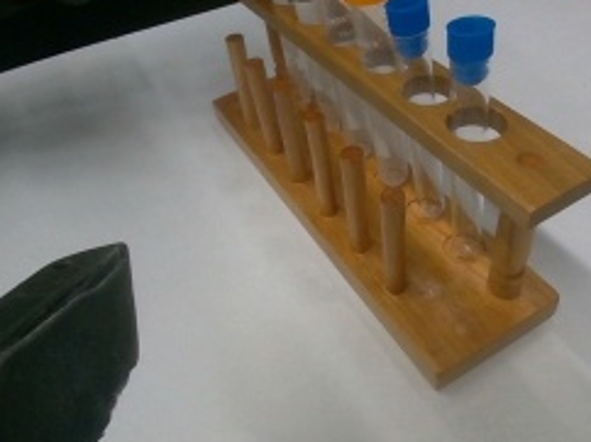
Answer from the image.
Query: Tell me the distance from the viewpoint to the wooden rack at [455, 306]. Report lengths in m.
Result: I'd estimate 0.23 metres.
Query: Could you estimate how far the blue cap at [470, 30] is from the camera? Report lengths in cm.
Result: That's 18 centimetres.
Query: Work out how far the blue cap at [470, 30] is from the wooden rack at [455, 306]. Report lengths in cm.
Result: They're about 11 centimetres apart.
